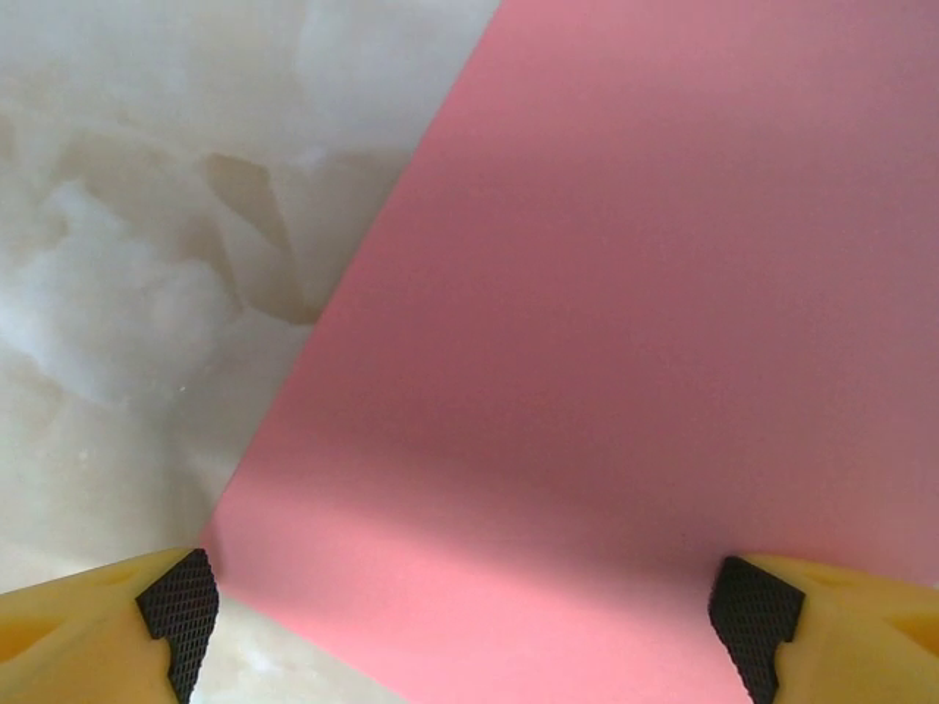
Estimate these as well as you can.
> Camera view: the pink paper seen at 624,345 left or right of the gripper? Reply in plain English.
Right!
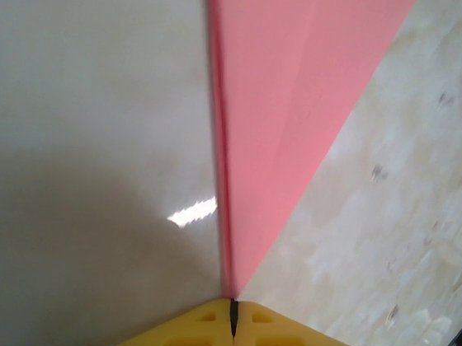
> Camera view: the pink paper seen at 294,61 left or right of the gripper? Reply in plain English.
Right!
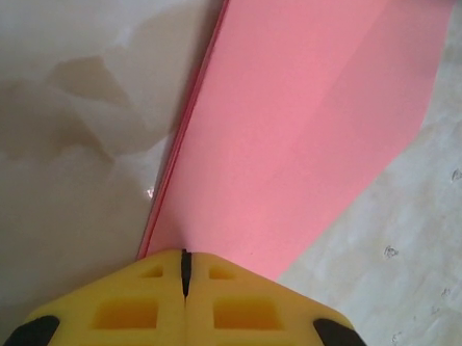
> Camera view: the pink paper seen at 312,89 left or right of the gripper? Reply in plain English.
Right!
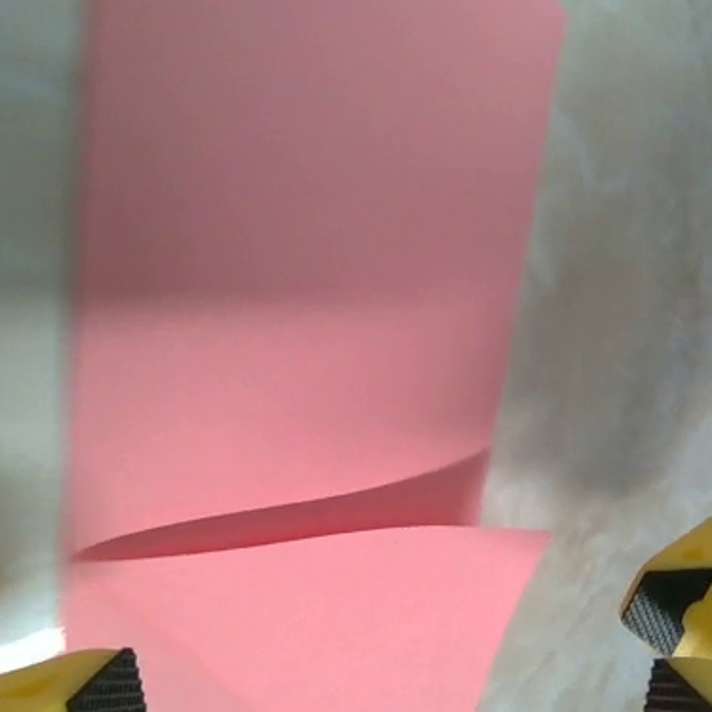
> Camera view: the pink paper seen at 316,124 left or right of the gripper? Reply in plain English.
Left!
